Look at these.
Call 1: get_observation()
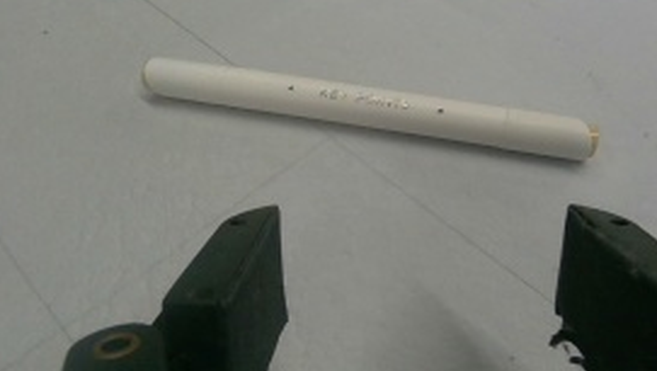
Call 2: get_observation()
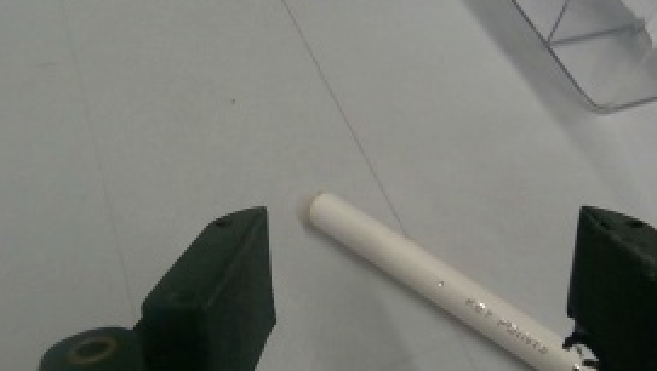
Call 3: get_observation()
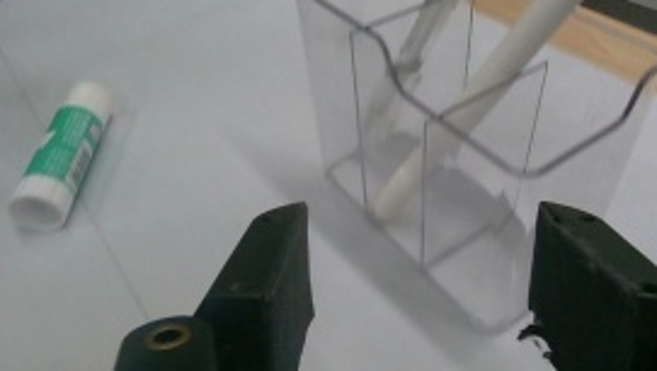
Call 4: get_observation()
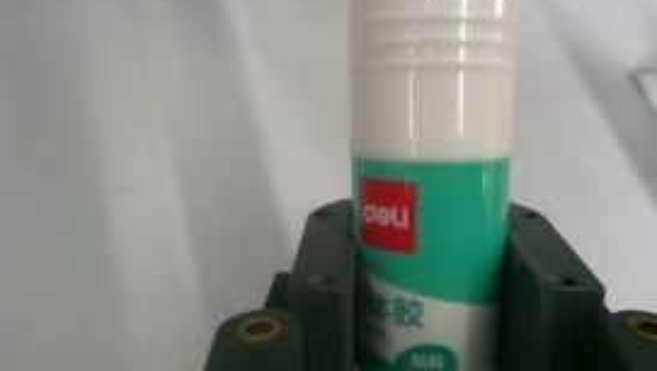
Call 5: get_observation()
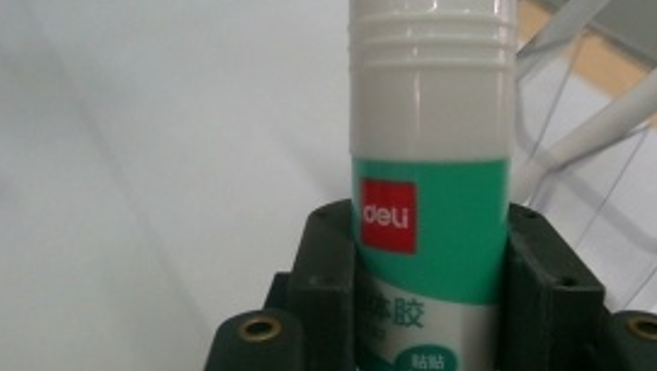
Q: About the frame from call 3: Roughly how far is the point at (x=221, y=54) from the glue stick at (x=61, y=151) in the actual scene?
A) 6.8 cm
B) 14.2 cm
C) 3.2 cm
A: B) 14.2 cm
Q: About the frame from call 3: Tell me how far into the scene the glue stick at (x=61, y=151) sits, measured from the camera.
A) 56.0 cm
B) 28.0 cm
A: B) 28.0 cm
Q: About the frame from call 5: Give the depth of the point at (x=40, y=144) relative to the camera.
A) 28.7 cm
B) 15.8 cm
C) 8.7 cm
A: A) 28.7 cm
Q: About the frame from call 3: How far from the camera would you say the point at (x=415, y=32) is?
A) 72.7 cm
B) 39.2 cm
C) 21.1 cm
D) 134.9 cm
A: C) 21.1 cm
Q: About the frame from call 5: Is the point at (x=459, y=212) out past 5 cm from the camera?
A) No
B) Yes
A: B) Yes
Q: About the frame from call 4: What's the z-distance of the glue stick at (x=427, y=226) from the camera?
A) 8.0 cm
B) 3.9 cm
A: A) 8.0 cm
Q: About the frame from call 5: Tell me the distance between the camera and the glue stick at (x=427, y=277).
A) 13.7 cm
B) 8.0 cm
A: B) 8.0 cm
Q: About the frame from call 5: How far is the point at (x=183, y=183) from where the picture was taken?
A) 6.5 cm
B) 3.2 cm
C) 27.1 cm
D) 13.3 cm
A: C) 27.1 cm
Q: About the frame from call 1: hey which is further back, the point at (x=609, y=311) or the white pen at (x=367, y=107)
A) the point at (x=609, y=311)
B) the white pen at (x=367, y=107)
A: B) the white pen at (x=367, y=107)
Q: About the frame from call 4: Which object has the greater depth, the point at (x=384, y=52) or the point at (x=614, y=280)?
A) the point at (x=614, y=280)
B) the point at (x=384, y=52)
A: A) the point at (x=614, y=280)
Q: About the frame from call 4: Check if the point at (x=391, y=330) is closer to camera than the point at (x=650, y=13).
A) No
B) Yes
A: B) Yes
